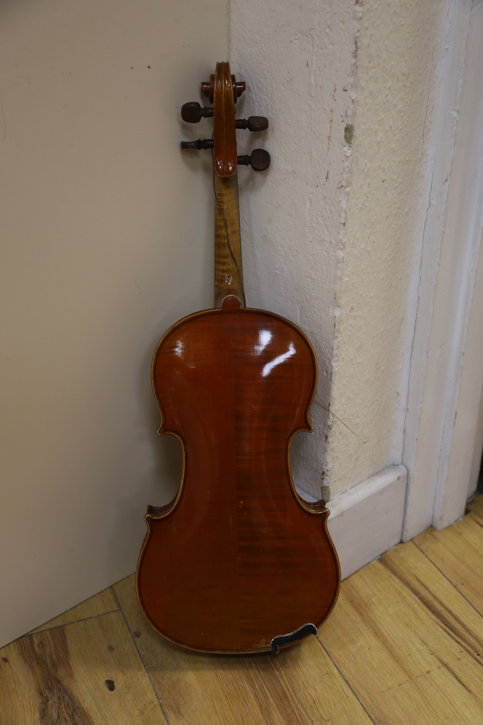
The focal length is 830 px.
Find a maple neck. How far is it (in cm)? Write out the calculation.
Position in the image: (227, 239)
Edges: (220, 306), (226, 177)
Span in pixels = √((226 - 220)² + (306 - 177)²) = 129 px
Physical span ≈ 13.8 cm
Distance = focal length × physical span / span in pixels = 830 × 13.8 / 129 = 88.8 cm
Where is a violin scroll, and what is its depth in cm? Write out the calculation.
Position in the image: (224, 125)
Edges: (211, 74), (234, 172)
Span in pixels = √((234 - 211)² + (172 - 74)²) = 101 px
Physical span ≈ 10.3 cm
Distance = focal length × physical span / span in pixels = 830 × 10.3 / 101 = 84.6 cm
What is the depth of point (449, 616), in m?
1.009
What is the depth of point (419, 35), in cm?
83.1
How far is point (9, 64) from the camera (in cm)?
78.3
